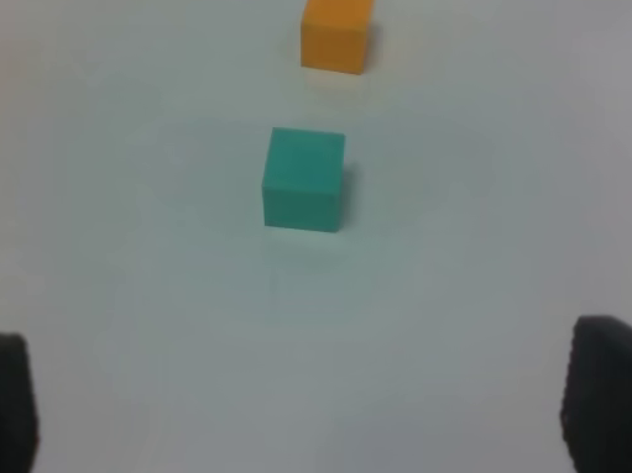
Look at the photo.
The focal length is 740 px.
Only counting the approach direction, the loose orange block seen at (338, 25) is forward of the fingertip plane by 36 centimeters.
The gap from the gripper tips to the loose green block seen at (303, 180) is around 27 centimeters.
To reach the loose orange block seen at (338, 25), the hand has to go right.
